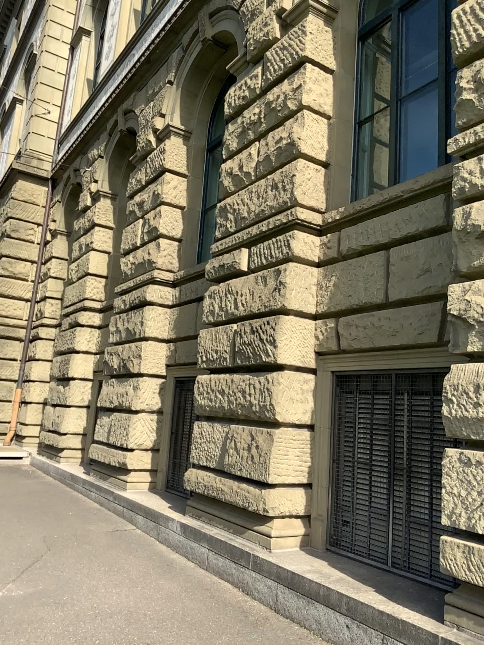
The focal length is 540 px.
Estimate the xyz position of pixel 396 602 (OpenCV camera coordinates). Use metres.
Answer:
(0.97, 1.80, 3.40)

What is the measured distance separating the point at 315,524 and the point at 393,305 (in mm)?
2033

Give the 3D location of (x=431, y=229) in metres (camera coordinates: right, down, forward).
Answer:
(1.44, -0.65, 4.10)

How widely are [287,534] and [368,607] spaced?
4.07 ft

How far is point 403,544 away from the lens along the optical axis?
4.10 meters

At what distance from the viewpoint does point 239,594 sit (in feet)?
14.0

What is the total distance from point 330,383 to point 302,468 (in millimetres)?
799

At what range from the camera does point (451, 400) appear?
10.6ft

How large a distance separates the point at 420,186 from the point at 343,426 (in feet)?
7.00

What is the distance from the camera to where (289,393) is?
4758 millimetres

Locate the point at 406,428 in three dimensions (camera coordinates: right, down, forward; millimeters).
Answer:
(1299, 889, 4270)

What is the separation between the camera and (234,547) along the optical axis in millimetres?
4715

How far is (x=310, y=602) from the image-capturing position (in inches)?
150

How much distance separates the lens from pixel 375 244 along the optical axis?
180 inches

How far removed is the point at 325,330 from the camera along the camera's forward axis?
4895 mm

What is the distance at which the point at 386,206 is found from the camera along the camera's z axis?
453 cm
